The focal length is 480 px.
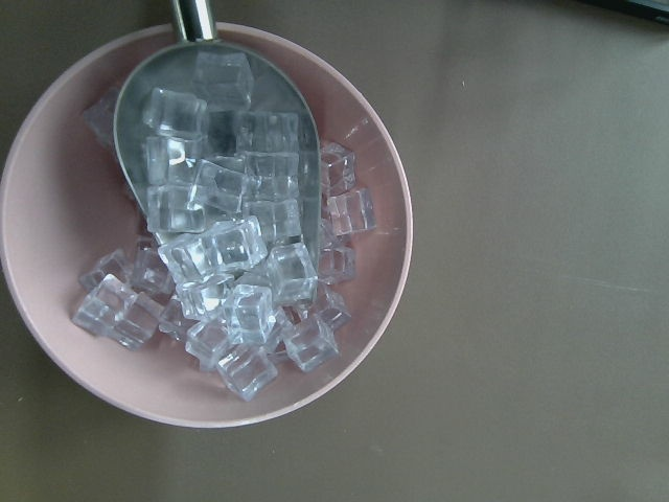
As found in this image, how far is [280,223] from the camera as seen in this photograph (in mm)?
252

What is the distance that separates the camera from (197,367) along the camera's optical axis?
0.958 ft

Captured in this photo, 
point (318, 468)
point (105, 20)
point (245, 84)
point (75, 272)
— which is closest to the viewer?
point (245, 84)

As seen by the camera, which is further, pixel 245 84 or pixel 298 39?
pixel 298 39

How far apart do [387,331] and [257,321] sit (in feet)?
0.442

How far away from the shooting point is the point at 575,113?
0.355 m

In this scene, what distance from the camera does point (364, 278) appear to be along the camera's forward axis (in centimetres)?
29.5

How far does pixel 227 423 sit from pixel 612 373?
0.306m

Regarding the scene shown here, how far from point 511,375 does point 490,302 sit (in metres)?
0.061

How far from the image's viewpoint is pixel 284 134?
245 millimetres

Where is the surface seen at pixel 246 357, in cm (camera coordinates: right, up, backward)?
(-5.0, -6.0, -26.9)

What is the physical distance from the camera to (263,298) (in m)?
0.252

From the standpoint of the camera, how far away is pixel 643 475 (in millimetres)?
396

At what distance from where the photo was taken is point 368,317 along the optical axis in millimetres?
270

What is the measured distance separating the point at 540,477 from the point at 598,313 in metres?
0.139

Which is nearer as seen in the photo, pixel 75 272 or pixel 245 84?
pixel 245 84

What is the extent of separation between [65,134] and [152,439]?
21.8 cm

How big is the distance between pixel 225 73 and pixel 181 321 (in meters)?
0.139

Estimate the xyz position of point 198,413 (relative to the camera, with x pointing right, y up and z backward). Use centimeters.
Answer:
(-7.3, -8.6, -25.5)

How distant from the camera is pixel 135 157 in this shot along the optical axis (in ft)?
0.783

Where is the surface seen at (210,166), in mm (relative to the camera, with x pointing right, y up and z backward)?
(-62, 41, -239)

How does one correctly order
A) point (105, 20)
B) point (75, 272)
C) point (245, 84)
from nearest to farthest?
point (245, 84) < point (75, 272) < point (105, 20)

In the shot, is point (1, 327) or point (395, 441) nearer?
point (1, 327)
